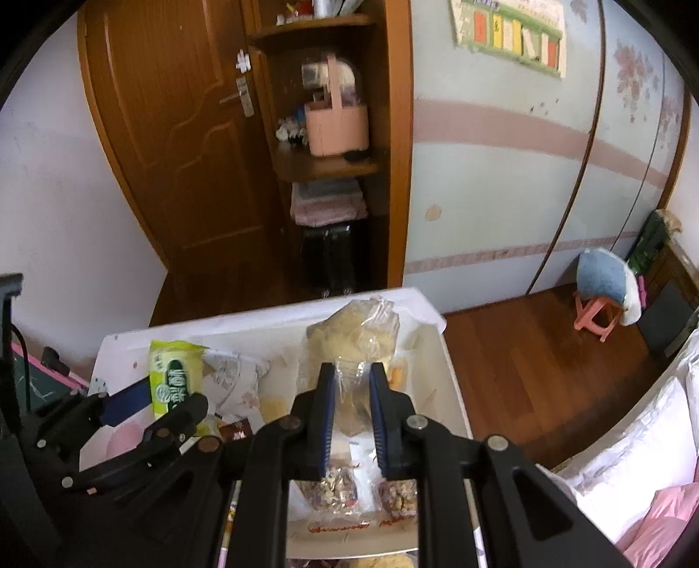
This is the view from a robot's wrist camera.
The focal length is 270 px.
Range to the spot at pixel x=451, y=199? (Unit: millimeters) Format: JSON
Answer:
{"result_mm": 709}
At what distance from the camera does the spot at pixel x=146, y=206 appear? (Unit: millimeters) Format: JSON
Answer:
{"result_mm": 1086}
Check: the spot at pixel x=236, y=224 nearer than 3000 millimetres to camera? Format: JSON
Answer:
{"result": true}
